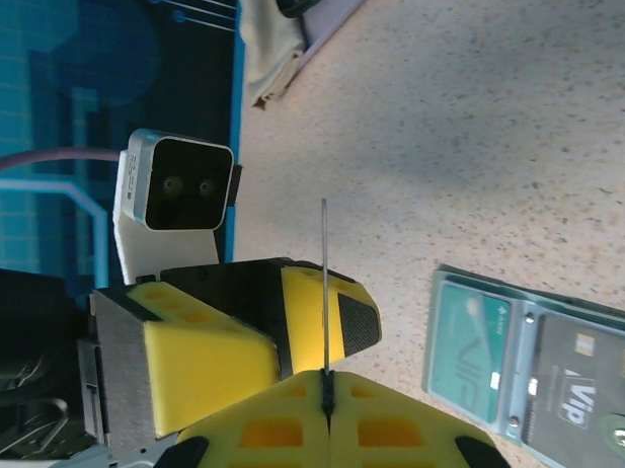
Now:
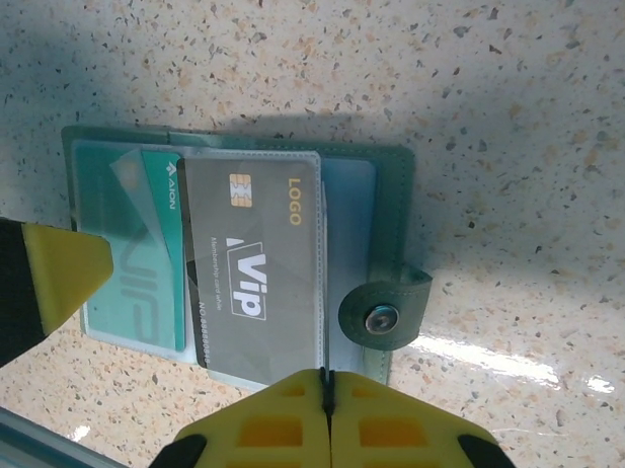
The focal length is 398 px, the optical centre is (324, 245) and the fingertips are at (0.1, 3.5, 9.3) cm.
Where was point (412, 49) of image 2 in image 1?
out of view
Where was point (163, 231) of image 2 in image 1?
[490, 345]
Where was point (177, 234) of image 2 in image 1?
[500, 349]
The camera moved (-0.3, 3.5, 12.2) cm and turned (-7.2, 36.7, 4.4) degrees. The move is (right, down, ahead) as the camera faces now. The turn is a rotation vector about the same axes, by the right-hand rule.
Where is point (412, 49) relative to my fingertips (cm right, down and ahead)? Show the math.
Match in image 1: out of view, so can't triangulate
Depth ≈ 12.8 cm
Right of the camera = (x - centre x) × depth / focal length = (412 - 324) × 12.8 / 398 = 2.8 cm
Down from the camera = (y - centre y) × depth / focal length = (49 - 245) × 12.8 / 398 = -6.3 cm
Offset = (right, down, depth) - fingertips = (2.8, -6.3, 12.8) - (0.1, 3.5, 9.3) = (2.7, -9.8, 3.5) cm
Between the fingers? no
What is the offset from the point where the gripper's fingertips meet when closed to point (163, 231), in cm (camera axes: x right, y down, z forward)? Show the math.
Match in image 1: (490, 345)
Lens distortion: small
Corrected for the turn = (490, 345) rotated by (7.2, -36.7, -4.4) degrees = (228, 286)
Disparity in x = 228 - 163 = 65 px
Pixels from centre = 228 - 324 = -96 px
Depth = (focal length × move right - pixels from centre × move ahead) / disparity = (398 × (-0.3) - (-96) × 12.2) / 65 = (-119.4 - (-1171.2)) / 65 = 1051.8 / 65 = 16.2 cm
Right of the camera = (x - centre x) × depth / focal length = (163 - 324) × 16.2 / 398 = -6.6 cm
Down from the camera = (y - centre y) × depth / focal length = (231 - 245) × 16.2 / 398 = -0.6 cm
Offset = (right, down, depth) - fingertips = (-6.6, -0.6, 16.2) - (0.1, 3.5, 9.3) = (-6.7, -4.1, 6.9) cm
Between the fingers? no
